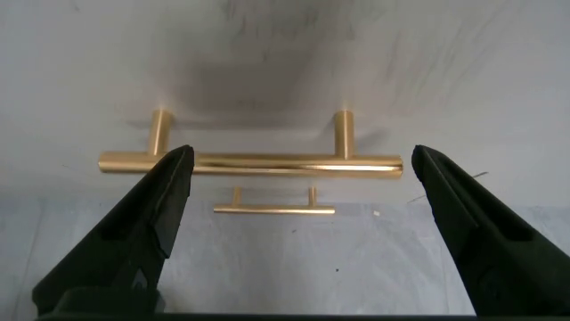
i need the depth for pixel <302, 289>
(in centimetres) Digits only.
49.0

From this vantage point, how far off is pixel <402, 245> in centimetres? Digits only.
49.6

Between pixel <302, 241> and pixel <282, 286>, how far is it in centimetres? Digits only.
8.2

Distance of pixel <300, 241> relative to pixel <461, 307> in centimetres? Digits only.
28.6

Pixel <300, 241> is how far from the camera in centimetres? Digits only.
51.0

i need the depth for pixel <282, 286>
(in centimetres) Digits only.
49.3

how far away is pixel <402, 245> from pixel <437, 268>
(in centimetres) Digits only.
6.9

